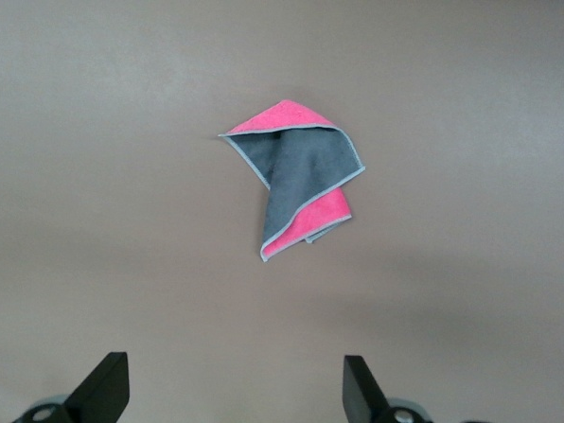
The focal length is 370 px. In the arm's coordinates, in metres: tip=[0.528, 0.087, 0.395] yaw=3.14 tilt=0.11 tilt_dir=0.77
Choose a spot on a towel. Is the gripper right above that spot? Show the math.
Towel: at (302, 156)
Going straight down, the gripper lands at: (274, 218)
Gap right in the picture ≈ 0.041 m
Gap up in the picture ≈ 0.089 m
Picture right, in the arm's axes = (cos(yaw), sin(yaw)) = (cos(3.14), sin(3.14)) = (-1.000, 0.002)
Picture up, in the arm's axes = (-sin(yaw), cos(yaw)) = (-0.002, -1.000)
Move = gap right × picture right + gap up × picture up = 0.041 × (-1.000, 0.002) + 0.089 × (-0.002, -1.000) = (-0.041, -0.089) m
New position = tip + move = (0.528, 0.087) + (-0.041, -0.089) = (0.487, -0.002) m
Distance to move = √((-0.041)² + (-0.089)²) = 0.098 m
Lined up (within 0.02 m)? 0.098 ≥ 0.02, so no
